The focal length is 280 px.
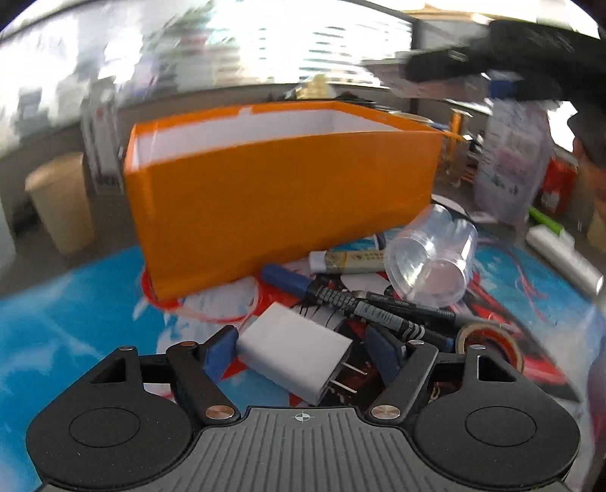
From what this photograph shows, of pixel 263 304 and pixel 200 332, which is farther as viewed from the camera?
pixel 263 304

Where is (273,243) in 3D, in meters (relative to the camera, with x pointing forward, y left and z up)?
(0.205, 0.022, 0.013)

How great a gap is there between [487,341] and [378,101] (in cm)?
58.9

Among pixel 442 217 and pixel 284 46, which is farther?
pixel 284 46

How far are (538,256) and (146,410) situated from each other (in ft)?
1.254

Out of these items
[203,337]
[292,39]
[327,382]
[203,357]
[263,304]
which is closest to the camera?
[203,357]

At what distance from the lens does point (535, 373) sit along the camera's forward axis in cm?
13.9

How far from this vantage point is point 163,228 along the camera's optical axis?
0.512 ft

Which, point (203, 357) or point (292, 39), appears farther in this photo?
point (292, 39)

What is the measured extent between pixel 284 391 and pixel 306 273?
0.326 feet

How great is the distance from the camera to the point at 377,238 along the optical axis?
0.261 meters

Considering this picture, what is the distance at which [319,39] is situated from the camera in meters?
0.424

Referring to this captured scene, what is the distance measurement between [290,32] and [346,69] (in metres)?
0.151

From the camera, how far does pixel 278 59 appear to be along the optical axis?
16.46 inches

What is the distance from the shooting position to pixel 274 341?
0.436 feet

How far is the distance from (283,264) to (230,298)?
52mm

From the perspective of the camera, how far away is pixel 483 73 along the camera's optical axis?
0.303ft

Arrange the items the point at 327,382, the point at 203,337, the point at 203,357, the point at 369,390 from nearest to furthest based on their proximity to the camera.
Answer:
the point at 203,357 < the point at 327,382 < the point at 369,390 < the point at 203,337

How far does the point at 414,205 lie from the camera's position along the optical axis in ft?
0.903

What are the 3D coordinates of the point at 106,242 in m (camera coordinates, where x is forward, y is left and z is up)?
(0.252, 0.214, 0.020)

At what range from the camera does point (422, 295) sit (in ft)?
0.609

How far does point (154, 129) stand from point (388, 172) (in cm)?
25.7

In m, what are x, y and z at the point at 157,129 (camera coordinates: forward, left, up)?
(0.267, 0.168, 0.151)
